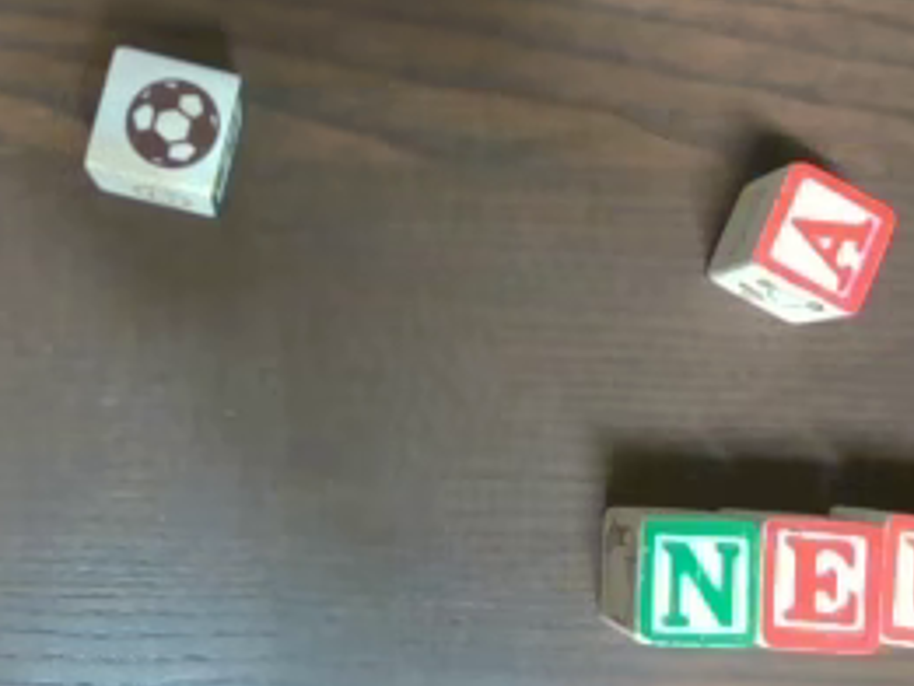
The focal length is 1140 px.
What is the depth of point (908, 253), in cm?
31.5
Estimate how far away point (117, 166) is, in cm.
26.1
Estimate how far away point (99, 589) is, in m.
0.28
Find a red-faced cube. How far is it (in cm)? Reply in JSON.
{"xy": [803, 239], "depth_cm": 27.9}
